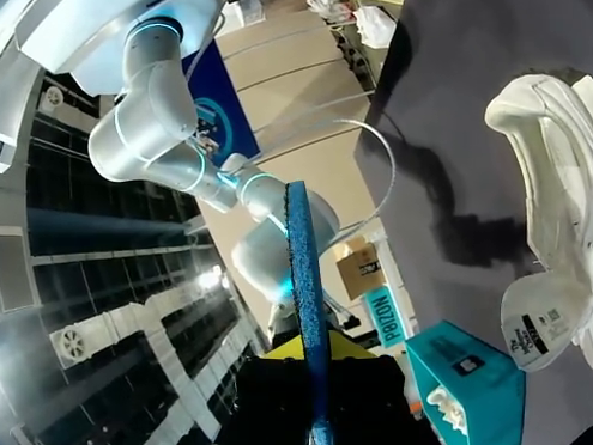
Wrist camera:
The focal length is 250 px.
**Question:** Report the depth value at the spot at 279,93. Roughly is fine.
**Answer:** 2.2 meters

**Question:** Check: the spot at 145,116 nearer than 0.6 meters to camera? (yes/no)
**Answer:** yes

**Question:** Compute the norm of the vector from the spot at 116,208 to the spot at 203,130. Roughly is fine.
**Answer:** 4.1 meters

